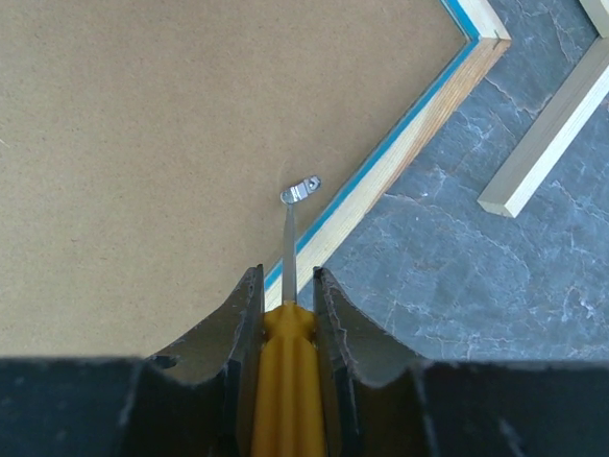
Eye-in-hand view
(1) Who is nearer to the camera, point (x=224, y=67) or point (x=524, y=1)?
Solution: Point (x=224, y=67)
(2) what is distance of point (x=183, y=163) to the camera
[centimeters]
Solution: 20.1 cm
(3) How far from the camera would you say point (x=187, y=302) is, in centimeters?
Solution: 21.5 cm
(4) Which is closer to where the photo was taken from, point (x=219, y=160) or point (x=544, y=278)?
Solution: Point (x=219, y=160)
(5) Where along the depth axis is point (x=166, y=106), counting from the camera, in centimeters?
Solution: 19.4 cm
